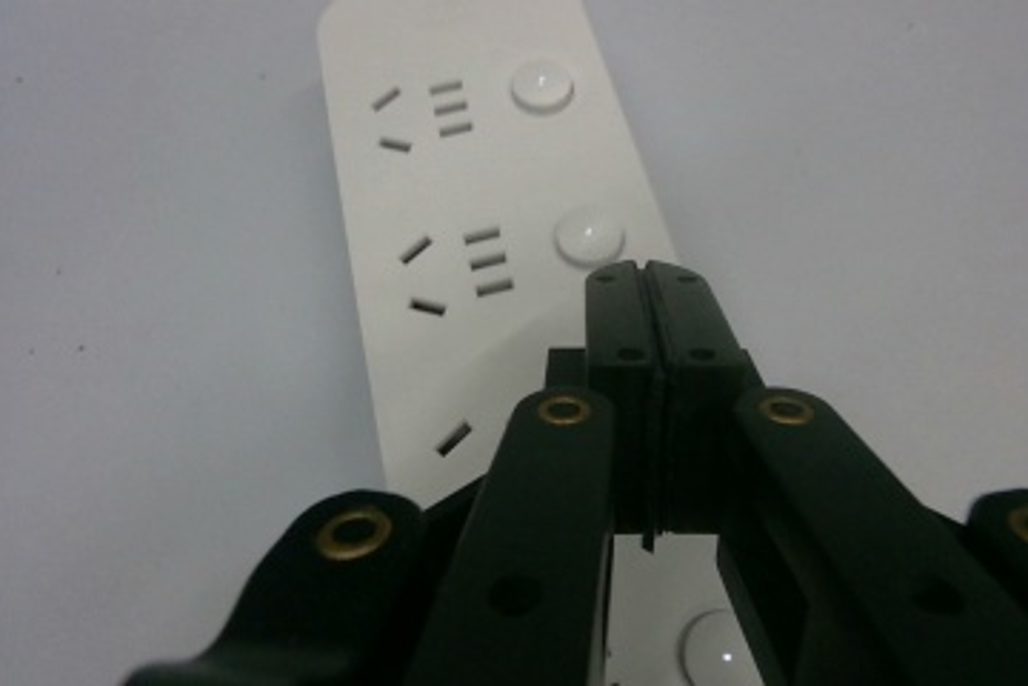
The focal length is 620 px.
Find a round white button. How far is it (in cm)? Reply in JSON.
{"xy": [543, 84], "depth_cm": 14.5}
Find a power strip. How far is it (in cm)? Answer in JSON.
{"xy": [449, 215], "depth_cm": 13.4}
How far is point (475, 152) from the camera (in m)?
0.140
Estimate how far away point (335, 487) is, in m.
0.145
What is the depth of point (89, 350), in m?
0.156
